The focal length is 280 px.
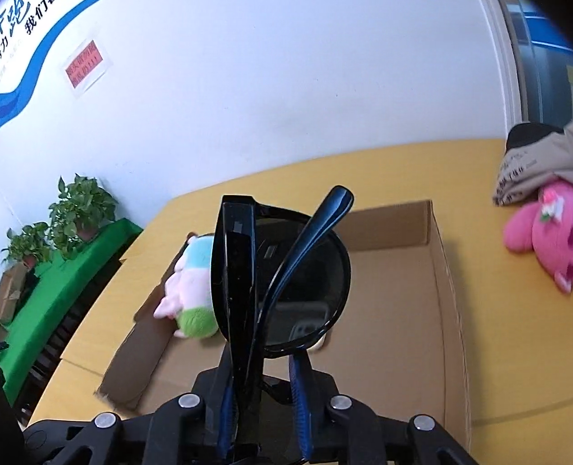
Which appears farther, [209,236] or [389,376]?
[209,236]

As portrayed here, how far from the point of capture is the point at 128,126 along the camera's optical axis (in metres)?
0.938

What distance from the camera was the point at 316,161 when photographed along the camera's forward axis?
0.886 meters

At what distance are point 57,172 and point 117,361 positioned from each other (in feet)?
4.651

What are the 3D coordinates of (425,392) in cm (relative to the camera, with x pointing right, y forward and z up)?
(15.8, 23.9, -16.7)

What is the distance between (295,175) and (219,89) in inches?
15.25

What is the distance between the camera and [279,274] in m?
0.094

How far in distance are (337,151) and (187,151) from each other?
545 millimetres

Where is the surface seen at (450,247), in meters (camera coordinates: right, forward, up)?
(0.275, 0.406, -0.015)

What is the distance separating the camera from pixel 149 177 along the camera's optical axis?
1.081 m

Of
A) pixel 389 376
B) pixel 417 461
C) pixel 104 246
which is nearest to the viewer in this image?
pixel 417 461

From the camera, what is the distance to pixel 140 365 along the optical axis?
1.172 feet

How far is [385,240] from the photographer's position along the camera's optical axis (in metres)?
0.432

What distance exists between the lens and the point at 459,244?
40.3cm

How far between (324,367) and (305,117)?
29.56 inches

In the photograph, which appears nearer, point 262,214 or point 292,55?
point 262,214

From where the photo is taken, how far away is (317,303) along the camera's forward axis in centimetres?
12.4

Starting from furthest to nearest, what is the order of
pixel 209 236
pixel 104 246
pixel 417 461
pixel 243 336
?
pixel 104 246 → pixel 209 236 → pixel 243 336 → pixel 417 461

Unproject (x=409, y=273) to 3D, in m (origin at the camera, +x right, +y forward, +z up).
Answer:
(0.185, 0.384, -0.056)

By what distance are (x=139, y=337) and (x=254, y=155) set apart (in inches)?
29.04

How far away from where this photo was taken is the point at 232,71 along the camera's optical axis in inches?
30.44

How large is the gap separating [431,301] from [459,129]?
0.692 meters

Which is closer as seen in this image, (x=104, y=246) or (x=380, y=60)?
(x=380, y=60)
